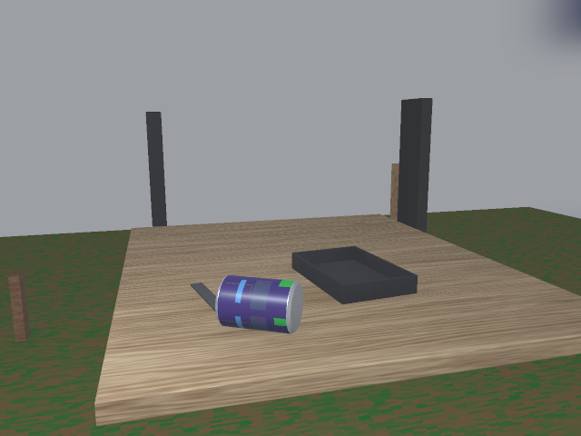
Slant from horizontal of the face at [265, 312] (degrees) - 85 degrees
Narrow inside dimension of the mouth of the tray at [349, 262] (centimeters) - 13.7 centimeters
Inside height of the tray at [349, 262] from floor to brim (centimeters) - 2.9 centimeters
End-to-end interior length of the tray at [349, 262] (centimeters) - 21.6 centimeters
